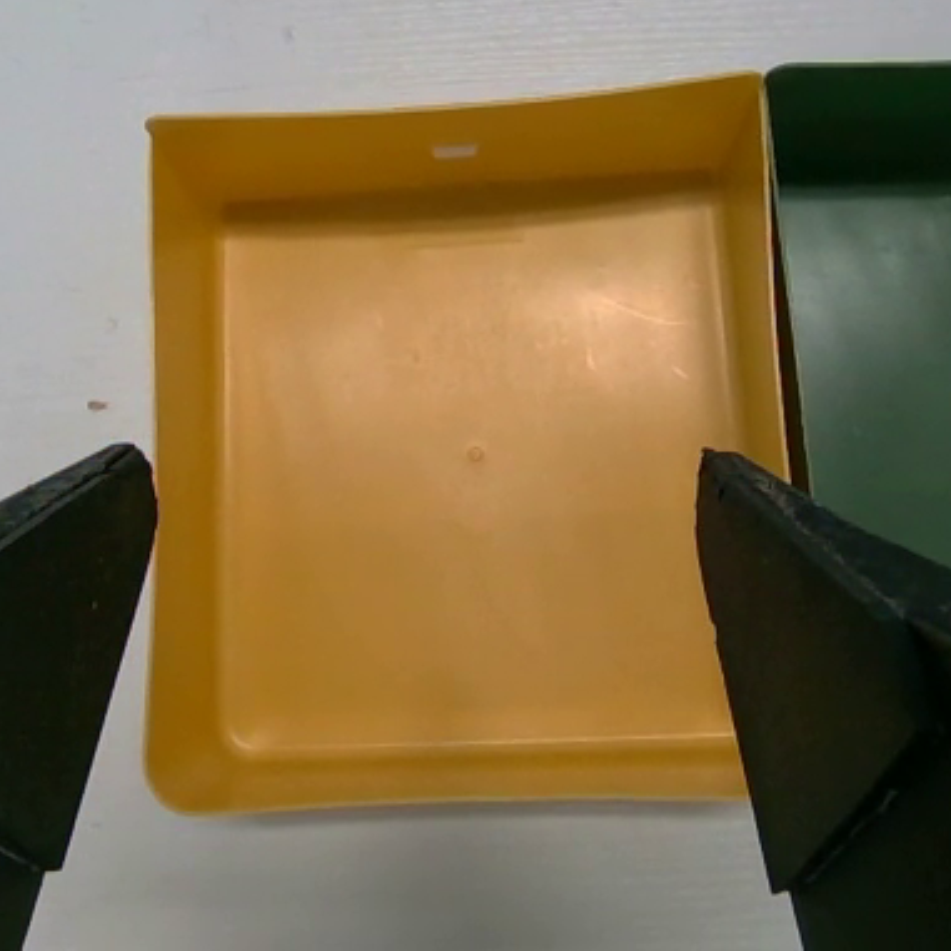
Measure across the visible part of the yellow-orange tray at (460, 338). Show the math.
True size ≈ 20.5 cm
Opposite edges: (451, 109), (472, 798)
Size in the image = sqrt((472 - 451)^2 + (798 - 109)^2) = 689 px
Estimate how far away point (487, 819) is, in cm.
30.7
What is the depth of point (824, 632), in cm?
9.6
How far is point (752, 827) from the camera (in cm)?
30.1
